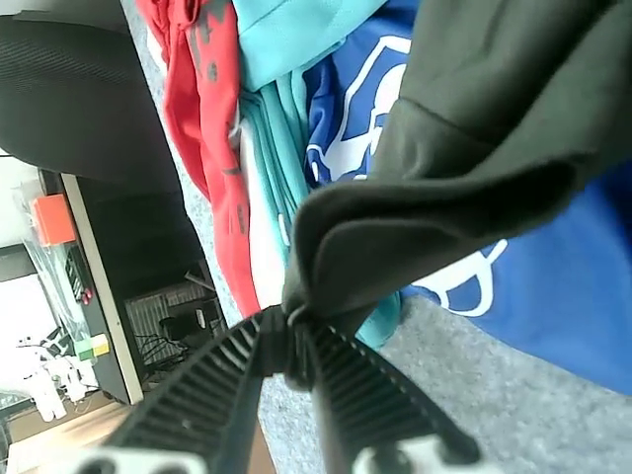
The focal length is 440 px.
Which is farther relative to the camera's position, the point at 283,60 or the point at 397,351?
the point at 397,351

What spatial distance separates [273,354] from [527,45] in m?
0.107

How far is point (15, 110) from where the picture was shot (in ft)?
1.917

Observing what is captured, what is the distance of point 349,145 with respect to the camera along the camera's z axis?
0.231 m

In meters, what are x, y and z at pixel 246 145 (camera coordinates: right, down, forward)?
(-0.035, -0.047, 0.229)

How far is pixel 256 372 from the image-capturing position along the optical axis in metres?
0.106

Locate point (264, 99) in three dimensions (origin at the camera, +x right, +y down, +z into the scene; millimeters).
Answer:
(-26, -72, 231)

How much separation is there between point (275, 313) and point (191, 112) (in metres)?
0.207

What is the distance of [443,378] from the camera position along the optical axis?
230 mm

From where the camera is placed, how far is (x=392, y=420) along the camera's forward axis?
8.5cm

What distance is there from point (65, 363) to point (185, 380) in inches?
58.15

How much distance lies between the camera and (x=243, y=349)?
10.9 cm

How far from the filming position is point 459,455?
0.244ft

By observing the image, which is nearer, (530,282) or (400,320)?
(530,282)

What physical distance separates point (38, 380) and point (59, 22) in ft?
3.931

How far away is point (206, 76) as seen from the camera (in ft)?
0.755

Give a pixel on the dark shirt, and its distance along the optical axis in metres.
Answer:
(474, 127), 0.129 metres
